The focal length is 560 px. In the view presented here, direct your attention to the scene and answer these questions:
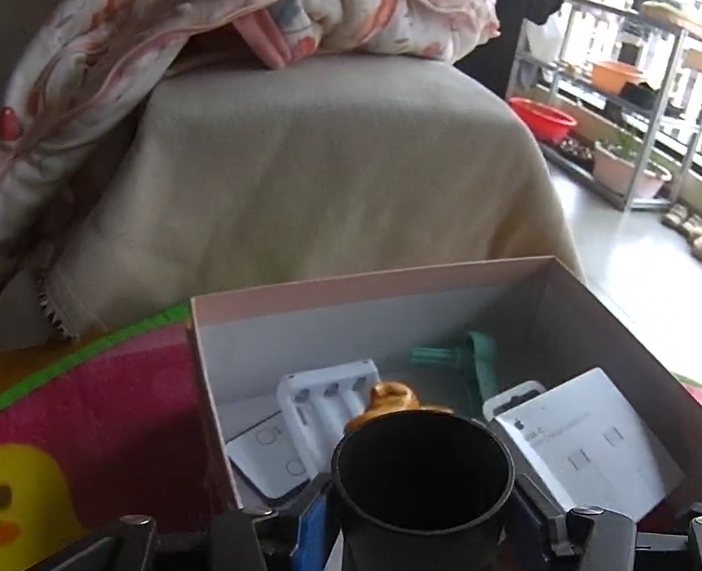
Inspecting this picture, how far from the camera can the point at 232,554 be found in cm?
8.0

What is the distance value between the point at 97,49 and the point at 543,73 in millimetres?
2696

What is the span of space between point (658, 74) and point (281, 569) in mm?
2288

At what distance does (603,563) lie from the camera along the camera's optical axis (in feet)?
0.236

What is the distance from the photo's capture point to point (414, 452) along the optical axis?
0.137m

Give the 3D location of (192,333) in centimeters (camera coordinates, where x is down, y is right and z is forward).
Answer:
(1.8, -6.5, 22.2)

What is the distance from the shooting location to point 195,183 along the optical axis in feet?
0.989

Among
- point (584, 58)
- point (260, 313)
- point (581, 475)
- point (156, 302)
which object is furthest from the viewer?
point (584, 58)

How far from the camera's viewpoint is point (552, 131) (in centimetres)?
238.1

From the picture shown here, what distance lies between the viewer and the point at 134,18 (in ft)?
1.078

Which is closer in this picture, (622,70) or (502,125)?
(502,125)

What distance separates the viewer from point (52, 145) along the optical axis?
30.5 cm

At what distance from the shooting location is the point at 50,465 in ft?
0.749

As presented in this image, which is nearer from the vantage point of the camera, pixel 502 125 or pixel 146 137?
pixel 146 137

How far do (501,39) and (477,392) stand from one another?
803 millimetres

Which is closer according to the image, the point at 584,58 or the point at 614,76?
the point at 614,76

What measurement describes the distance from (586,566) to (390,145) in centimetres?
29.0

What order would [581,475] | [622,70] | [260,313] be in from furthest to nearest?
[622,70], [260,313], [581,475]

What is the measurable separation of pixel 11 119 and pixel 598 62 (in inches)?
89.64

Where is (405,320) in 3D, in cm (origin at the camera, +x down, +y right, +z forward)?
(1.7, 2.7, 28.0)

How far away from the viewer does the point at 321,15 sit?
323 mm

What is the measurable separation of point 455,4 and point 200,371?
12.61 inches

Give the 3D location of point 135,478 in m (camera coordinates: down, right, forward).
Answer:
(0.084, -0.099, 0.230)
